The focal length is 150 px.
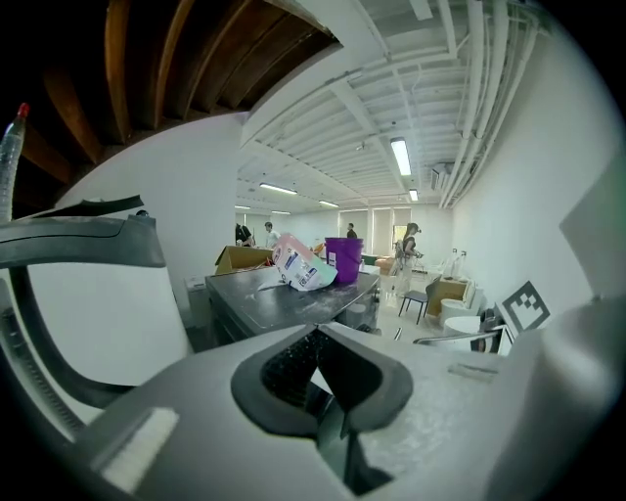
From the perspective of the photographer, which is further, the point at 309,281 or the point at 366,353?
the point at 309,281

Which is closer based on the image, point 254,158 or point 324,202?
point 254,158

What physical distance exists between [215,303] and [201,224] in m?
1.13

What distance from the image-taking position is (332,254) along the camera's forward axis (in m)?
0.56

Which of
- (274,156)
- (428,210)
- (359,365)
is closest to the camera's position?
(359,365)

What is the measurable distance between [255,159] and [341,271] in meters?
3.06

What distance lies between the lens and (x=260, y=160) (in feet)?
8.61

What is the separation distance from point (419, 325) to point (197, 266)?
9.406ft

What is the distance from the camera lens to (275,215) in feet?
16.00

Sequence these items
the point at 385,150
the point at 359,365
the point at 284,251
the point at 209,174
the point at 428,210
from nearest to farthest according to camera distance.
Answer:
1. the point at 359,365
2. the point at 284,251
3. the point at 209,174
4. the point at 385,150
5. the point at 428,210

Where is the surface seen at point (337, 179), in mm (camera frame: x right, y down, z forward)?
(628, -1931, 3641)

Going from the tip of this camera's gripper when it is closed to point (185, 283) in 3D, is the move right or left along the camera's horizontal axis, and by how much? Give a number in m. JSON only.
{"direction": "left", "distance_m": 0.983}

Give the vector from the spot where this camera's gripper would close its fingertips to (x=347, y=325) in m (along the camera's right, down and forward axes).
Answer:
(0.077, 0.133, 0.239)

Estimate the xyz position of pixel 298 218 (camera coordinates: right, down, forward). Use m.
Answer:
(-0.499, -1.101, 4.710)

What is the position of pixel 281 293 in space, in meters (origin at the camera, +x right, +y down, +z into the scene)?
(-0.098, 0.121, 0.423)

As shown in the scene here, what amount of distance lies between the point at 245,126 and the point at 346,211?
11.999 ft

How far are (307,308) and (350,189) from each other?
14.714 ft

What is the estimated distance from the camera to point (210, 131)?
102.9cm

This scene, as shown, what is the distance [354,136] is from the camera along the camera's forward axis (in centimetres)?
185.1

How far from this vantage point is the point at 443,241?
3537 mm

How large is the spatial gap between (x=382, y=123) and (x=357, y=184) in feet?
7.80

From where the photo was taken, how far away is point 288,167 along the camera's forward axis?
9.268 feet

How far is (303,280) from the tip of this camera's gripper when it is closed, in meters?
0.34

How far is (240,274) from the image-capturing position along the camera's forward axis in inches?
23.36

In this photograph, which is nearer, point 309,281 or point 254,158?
point 309,281

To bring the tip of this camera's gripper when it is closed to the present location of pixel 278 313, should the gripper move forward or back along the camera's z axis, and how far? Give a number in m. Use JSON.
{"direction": "forward", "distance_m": 0.196}

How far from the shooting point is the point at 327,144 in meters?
2.13
